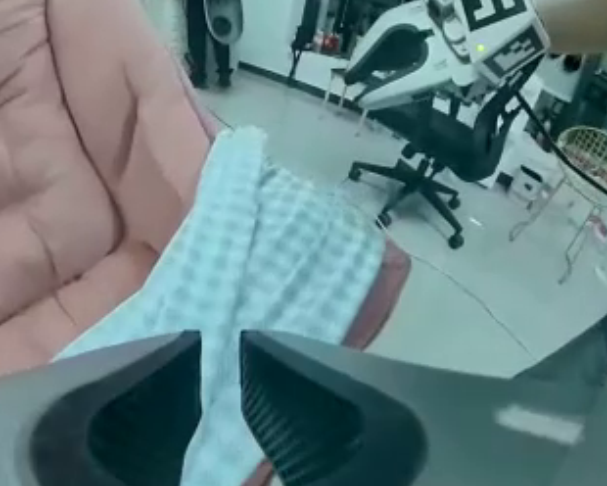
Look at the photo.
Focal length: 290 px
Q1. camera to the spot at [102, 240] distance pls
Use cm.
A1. 37.7 cm

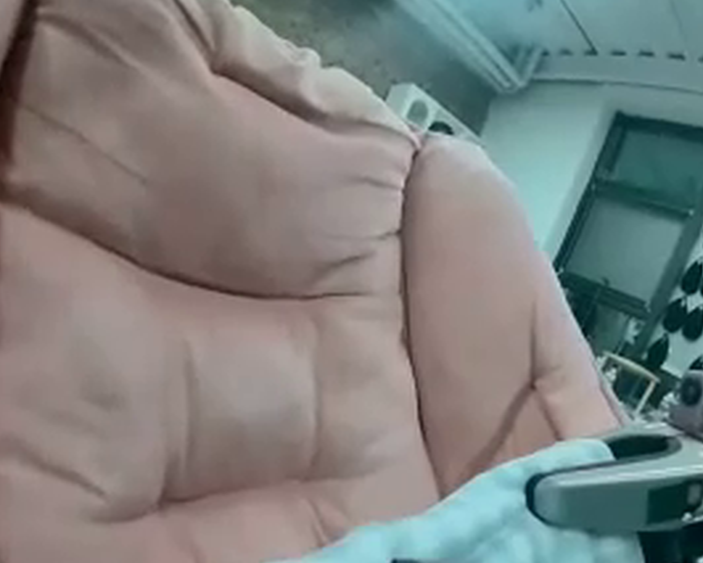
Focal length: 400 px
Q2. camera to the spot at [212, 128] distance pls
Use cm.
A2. 31.0 cm

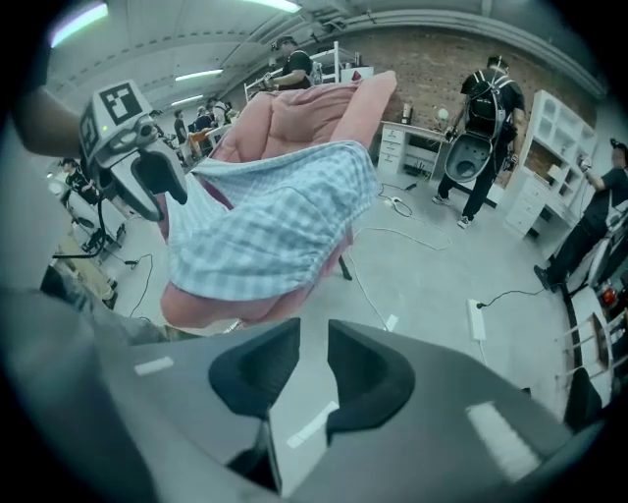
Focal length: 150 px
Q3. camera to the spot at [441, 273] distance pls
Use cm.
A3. 77.8 cm

